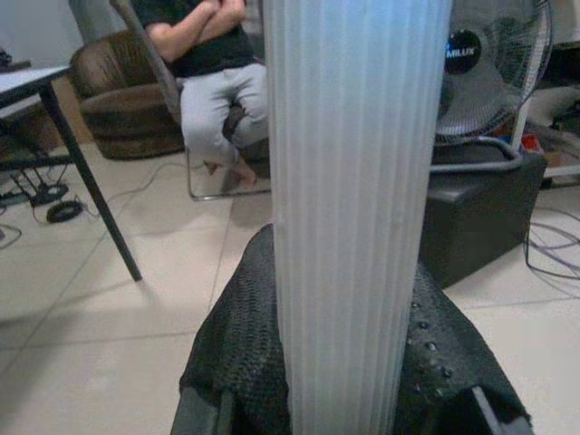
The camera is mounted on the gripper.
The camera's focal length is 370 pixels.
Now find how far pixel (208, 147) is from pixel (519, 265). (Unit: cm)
~110.1cm

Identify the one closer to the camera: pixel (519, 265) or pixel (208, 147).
pixel (519, 265)

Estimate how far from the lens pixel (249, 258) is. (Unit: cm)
~7.2cm

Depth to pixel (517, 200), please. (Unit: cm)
~103.5cm

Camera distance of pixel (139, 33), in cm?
~130.7cm

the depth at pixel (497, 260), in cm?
~111.8cm

